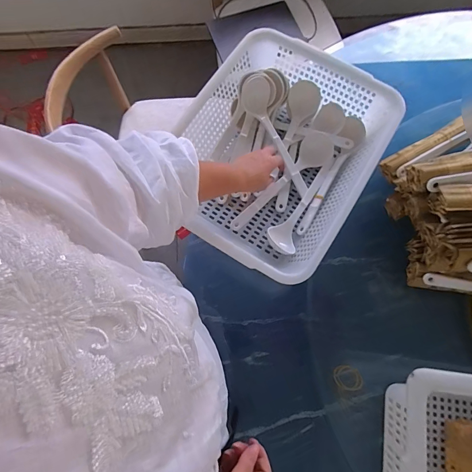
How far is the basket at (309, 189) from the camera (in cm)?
65.1
